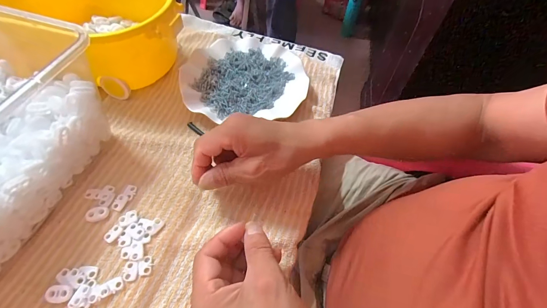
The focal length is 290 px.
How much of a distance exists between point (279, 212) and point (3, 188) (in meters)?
0.251

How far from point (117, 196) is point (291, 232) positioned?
199 mm

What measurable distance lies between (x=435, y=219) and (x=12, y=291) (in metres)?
0.397

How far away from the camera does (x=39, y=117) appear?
296 millimetres

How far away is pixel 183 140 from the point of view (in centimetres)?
37.3

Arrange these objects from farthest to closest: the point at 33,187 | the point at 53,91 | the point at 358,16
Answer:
the point at 358,16, the point at 53,91, the point at 33,187

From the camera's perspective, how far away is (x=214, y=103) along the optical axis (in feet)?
1.293

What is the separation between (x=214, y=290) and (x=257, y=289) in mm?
32

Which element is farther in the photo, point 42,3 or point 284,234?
point 42,3

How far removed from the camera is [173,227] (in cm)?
31.3

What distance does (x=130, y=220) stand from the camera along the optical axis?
0.308 meters

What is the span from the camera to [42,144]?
0.920ft

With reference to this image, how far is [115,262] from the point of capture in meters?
0.288

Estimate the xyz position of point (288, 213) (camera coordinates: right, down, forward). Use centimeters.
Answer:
(1.7, 6.7, 32.9)

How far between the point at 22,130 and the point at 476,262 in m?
0.423

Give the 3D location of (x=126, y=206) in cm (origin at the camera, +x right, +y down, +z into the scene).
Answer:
(-16.4, 5.8, 32.1)

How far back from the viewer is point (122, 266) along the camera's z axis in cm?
28.5

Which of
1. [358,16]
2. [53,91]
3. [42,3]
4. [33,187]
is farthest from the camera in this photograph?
[358,16]

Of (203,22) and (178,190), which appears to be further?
(203,22)

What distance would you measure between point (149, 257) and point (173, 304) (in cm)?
5.2

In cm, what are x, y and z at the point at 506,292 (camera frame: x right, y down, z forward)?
(15.7, 9.4, 19.5)

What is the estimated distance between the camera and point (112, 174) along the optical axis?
344mm
